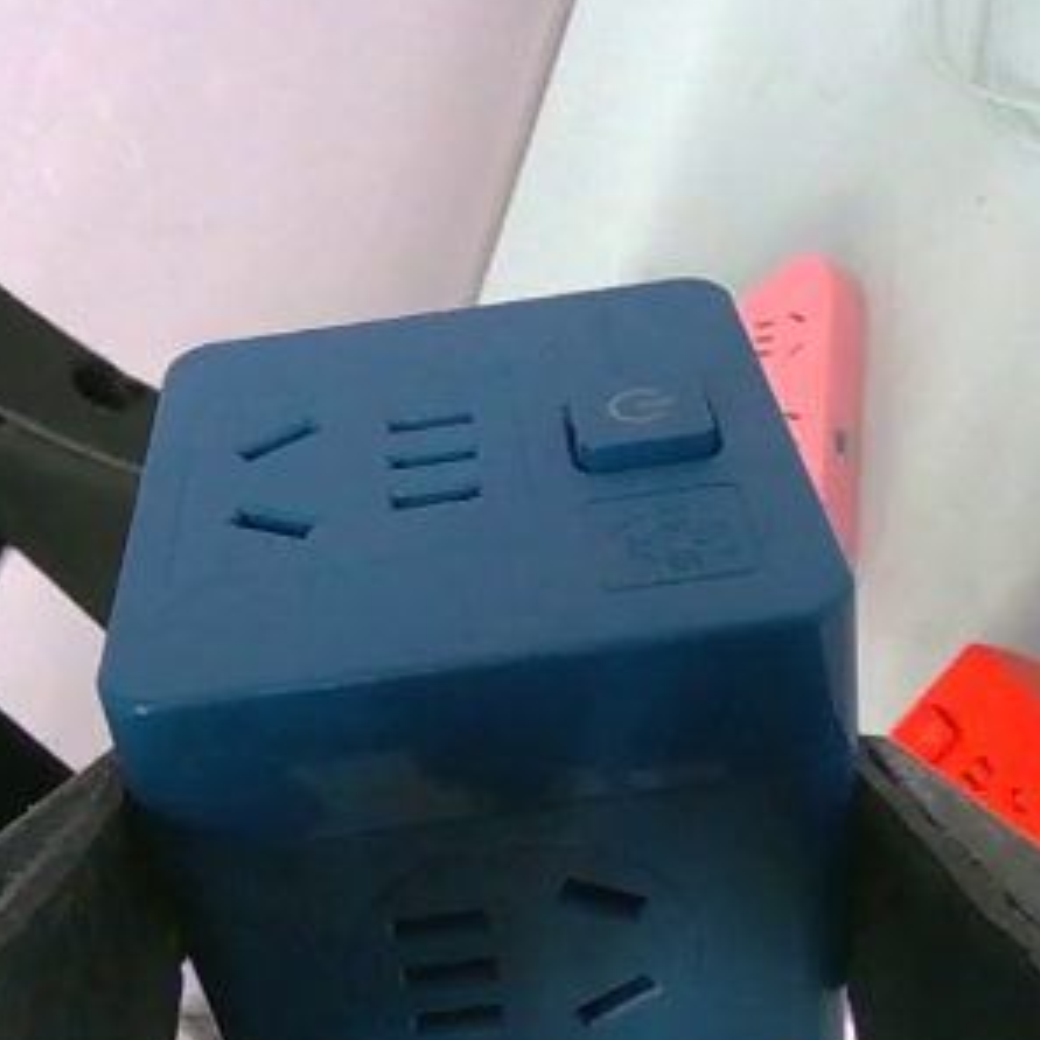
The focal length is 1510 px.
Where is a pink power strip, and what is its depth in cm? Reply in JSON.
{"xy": [803, 306], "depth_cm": 60.3}
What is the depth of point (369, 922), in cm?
12.5
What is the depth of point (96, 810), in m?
0.118
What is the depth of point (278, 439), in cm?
13.7
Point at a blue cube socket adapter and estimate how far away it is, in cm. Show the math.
Location: (474, 674)
Edges: (122, 766), (851, 666)
Size in the image = √((851 − 122)² + (766 − 666)²) = 736 px
True size ≈ 5.6 cm
Distance = focal length × true size ÷ size in the image = 1510 × 5.6 ÷ 736 = 11.5 cm
